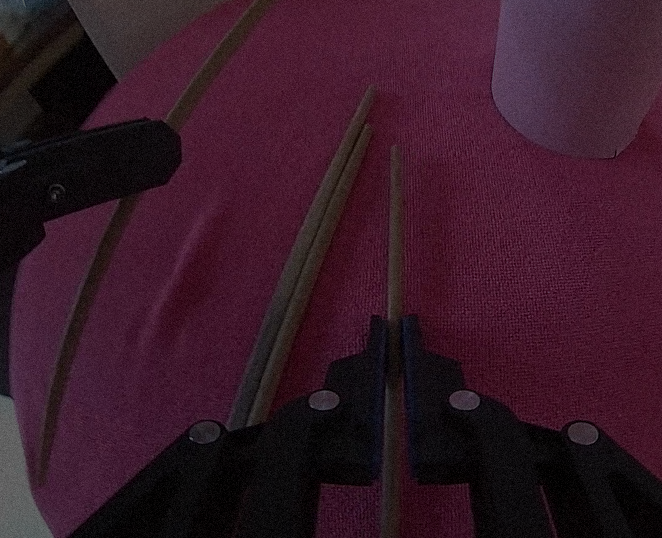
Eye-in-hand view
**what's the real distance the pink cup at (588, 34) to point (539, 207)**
72 millimeters.

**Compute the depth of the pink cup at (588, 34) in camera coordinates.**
83 millimeters.

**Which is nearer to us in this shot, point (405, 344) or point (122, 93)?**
Point (405, 344).

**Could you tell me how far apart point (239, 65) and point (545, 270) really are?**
205 millimeters.

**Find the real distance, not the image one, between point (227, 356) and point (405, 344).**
71 millimeters.

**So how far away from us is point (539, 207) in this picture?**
135 millimeters.

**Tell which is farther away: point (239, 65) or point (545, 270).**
Point (239, 65).

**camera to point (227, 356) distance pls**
140 millimeters.

